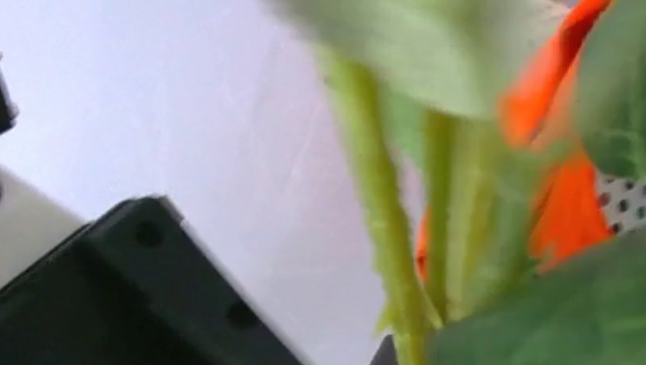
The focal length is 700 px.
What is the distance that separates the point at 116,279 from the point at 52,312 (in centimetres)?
1.7

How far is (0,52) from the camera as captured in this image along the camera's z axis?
0.552 meters

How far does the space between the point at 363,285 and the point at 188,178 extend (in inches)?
7.42

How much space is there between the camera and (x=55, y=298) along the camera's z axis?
185mm

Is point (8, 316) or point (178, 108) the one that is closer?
point (8, 316)

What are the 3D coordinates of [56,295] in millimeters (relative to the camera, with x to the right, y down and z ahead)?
(-67, 29, 186)

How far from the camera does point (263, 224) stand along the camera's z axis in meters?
0.627

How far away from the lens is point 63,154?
0.582m

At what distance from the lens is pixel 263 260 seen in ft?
2.093

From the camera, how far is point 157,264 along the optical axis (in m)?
0.193

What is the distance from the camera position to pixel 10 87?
56.0cm

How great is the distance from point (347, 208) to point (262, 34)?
0.544 feet

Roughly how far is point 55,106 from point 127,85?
2.16 inches

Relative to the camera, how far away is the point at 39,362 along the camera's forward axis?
17.6 centimetres

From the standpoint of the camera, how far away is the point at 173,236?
7.81 inches

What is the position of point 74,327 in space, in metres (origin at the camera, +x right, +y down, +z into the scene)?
(-0.062, 0.037, 0.185)

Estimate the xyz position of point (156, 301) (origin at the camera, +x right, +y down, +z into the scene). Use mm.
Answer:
(-43, 32, 188)

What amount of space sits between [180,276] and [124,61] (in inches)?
15.93

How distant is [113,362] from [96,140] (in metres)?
0.422
